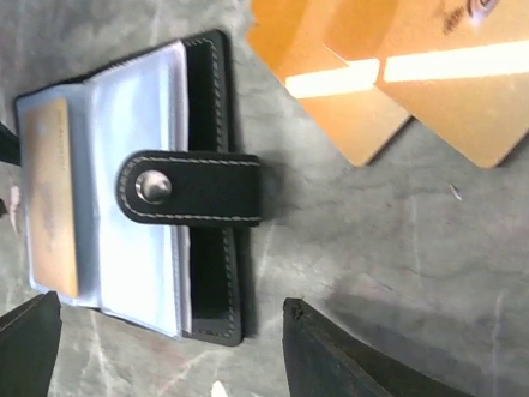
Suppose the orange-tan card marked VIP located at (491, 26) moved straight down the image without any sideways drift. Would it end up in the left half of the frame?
no

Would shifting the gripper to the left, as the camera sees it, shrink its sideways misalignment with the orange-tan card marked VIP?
no

